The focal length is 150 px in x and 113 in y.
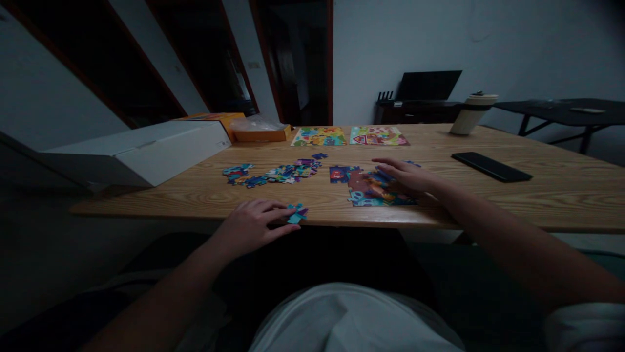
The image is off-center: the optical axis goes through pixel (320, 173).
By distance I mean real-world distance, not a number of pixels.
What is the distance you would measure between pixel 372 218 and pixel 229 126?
711mm

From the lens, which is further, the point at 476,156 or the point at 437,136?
the point at 437,136

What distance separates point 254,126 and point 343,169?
16.32 inches

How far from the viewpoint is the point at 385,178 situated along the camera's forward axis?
0.41 meters

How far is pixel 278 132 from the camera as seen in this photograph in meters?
0.66

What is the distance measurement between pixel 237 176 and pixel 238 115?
461mm

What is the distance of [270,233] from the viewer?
0.831 feet

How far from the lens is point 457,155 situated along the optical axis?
0.49m

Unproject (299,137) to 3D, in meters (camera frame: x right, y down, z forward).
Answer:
(-0.097, -0.220, 0.718)

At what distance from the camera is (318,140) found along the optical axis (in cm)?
68.1

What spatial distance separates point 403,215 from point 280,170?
338 millimetres

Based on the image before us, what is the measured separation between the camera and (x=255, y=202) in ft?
0.94

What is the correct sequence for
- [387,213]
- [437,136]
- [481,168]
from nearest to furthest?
[387,213] → [481,168] → [437,136]

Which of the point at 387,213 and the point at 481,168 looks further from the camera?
the point at 481,168

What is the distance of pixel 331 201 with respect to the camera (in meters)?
0.34

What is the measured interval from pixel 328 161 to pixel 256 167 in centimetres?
22.7

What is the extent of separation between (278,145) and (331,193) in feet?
1.33

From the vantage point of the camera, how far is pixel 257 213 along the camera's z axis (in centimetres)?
25.5

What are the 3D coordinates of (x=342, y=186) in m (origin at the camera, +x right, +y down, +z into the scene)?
(0.054, 0.044, 0.386)

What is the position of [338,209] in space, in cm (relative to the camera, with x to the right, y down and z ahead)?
(3.7, 9.8, 31.8)

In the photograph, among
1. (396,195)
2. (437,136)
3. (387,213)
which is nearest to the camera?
(387,213)

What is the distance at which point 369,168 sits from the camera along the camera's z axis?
0.45 m
